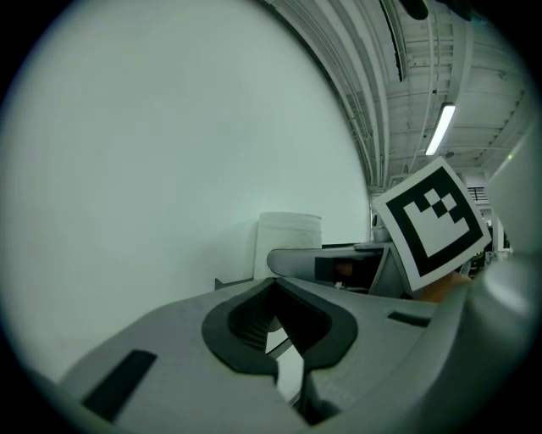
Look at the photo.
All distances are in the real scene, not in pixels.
- Give me the direct distance from the point at (291,159) to the point at (271,141).
- Around 7.0 cm
- Give me the direct distance from the point at (230,112) to the point at (171,159).
- Around 11.9 cm
- Give me the direct distance from the point at (325,167) to the point at (241,244).
- Around 43.2 cm
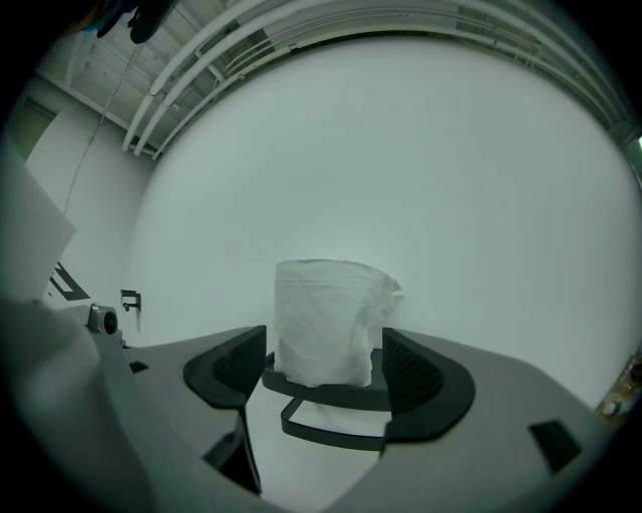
- Give me the direct distance from the point at (201,177) to the point at (444,261).
- Around 59.5 cm
- Give me the direct distance from the point at (280,126) to the point at (223,326).
- Around 45.8 cm
- Give me the direct distance from the point at (255,319) to the point at (393,201).
- Around 27.6 cm
